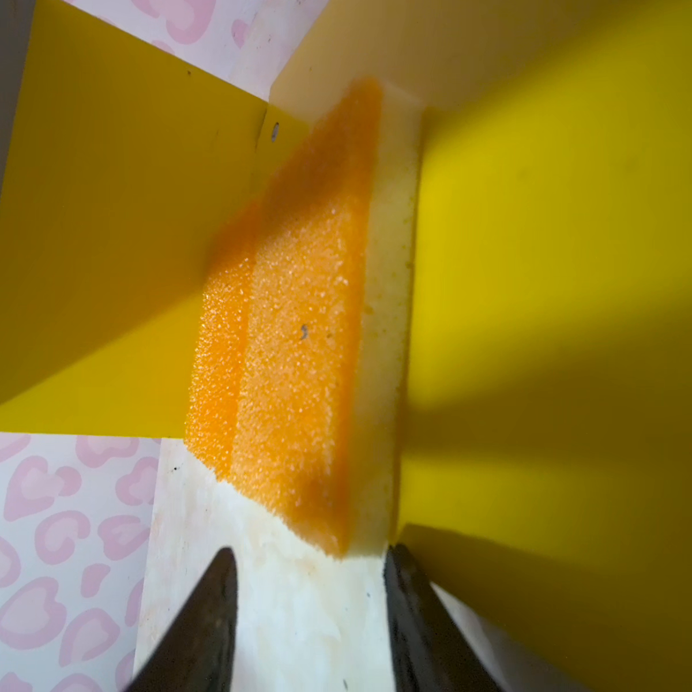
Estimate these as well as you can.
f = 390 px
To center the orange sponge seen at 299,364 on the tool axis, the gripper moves 0.2 centimetres left and 3.4 centimetres up.
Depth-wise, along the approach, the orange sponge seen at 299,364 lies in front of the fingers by 3.5 centimetres.
